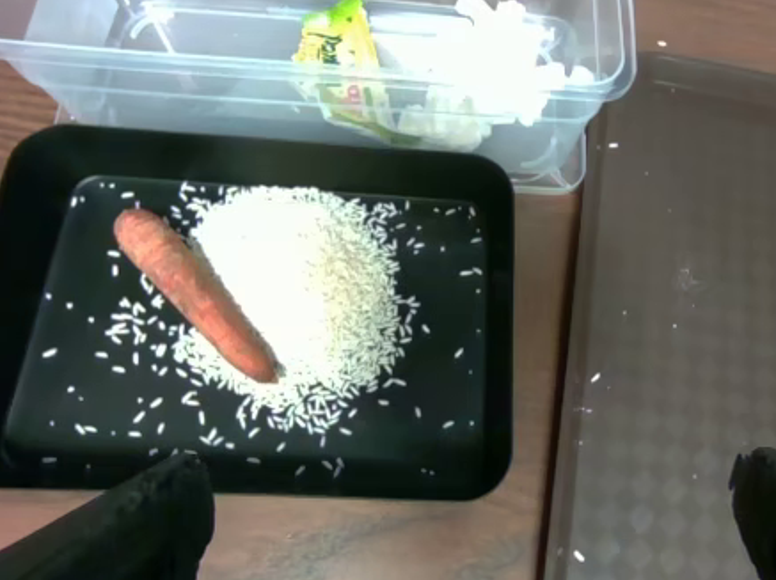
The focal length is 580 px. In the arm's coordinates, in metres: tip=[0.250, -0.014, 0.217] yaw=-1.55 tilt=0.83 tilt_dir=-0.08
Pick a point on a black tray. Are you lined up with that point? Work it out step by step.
Black tray: pixel (9, 401)
Going straight down, the gripper lands at: (418, 491)
Offset right in the picture ≈ -0.215 m
Offset up in the picture ≈ 0.041 m
Picture right, in the arm's axes = (cos(yaw), sin(yaw)) = (cos(-1.55), sin(-1.55)) = (0.021, -1.000)
Picture up, in the arm's axes = (-sin(yaw), cos(yaw)) = (1.000, 0.021)
Move = offset right × picture right + offset up × picture up = -0.215 × (0.021, -1.000) + 0.041 × (1.000, 0.021) = (0.036, 0.216) m
New position = tip + move = (0.250, -0.014) + (0.036, 0.216) = (0.286, 0.202) m
Length of the move = √(0.036² + 0.216²) = 0.219 m
Lined up (within 0.02 m)? 0.219 ≥ 0.02, so no
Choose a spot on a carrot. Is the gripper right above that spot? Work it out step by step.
Carrot: pixel (151, 243)
Going straight down, the gripper lands at: (418, 491)
Offset right in the picture ≈ -0.149 m
Offset up in the picture ≈ 0.124 m
Picture right, in the arm's axes = (cos(yaw), sin(yaw)) = (cos(-1.55), sin(-1.55)) = (0.021, -1.000)
Picture up, in the arm's axes = (-sin(yaw), cos(yaw)) = (1.000, 0.021)
Move = offset right × picture right + offset up × picture up = -0.149 × (0.021, -1.000) + 0.124 × (1.000, 0.021) = (0.121, 0.152) m
New position = tip + move = (0.250, -0.014) + (0.121, 0.152) = (0.371, 0.138) m
Length of the move = √(0.121² + 0.152²) = 0.194 m
Lined up (within 0.02 m)? 0.194 ≥ 0.02, so no
